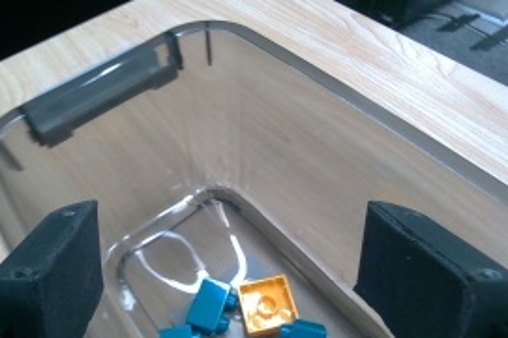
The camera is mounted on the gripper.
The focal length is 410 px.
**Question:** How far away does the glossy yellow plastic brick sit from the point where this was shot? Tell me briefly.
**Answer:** Looking through the camera, the glossy yellow plastic brick is about 25.1 centimeters away.

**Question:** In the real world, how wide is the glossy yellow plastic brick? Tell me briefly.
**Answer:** Width-wise, the glossy yellow plastic brick comes in at 3.3 centimeters.

